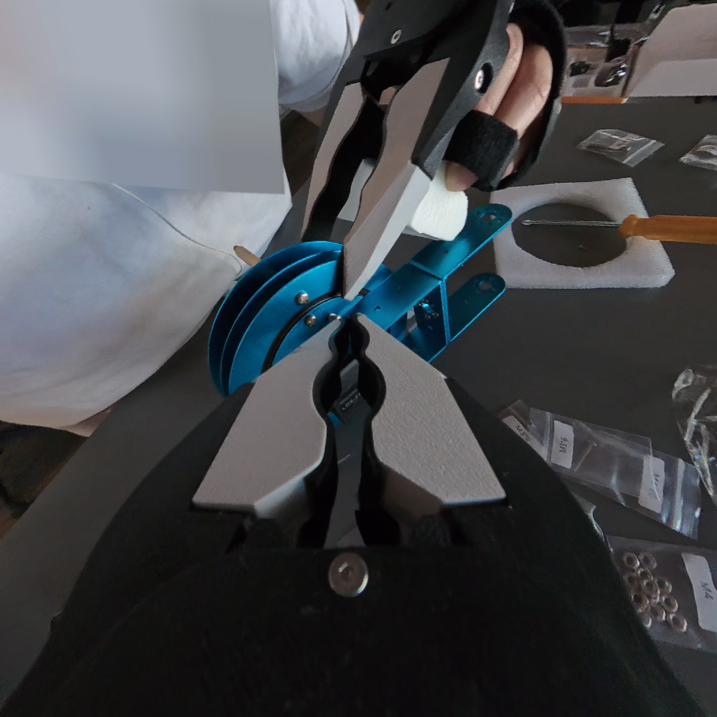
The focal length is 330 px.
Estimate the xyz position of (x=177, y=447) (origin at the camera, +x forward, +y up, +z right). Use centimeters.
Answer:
(7.7, -2.1, -4.3)

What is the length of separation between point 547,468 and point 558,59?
17.8 centimetres

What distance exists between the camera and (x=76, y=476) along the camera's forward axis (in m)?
0.251

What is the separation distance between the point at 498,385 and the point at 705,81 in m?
1.186

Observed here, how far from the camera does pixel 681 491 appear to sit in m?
0.183

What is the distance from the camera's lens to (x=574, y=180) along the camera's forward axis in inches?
12.63

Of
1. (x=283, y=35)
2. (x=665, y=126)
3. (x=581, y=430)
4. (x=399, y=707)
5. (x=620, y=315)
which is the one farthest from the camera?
(x=665, y=126)

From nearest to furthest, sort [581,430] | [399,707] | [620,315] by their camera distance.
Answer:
[399,707]
[581,430]
[620,315]

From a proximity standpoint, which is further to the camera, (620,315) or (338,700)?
(620,315)

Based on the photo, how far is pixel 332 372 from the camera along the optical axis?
0.342ft

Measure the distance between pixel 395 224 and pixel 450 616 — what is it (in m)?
0.133

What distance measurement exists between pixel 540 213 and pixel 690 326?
0.493 ft

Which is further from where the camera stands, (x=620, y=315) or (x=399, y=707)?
(x=620, y=315)

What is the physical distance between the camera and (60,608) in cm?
20.6

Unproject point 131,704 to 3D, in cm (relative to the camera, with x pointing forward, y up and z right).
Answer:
(4.0, -4.1, -2.7)

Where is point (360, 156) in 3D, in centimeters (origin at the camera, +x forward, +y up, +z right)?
(17.0, 10.7, 0.1)

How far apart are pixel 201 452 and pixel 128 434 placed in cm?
24.3

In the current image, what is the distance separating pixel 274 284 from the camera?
14.8 cm

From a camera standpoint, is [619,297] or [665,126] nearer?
[619,297]

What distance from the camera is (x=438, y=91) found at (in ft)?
0.403

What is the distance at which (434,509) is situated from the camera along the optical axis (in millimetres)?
65

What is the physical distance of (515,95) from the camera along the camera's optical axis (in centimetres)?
13.9

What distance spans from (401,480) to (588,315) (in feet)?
0.807
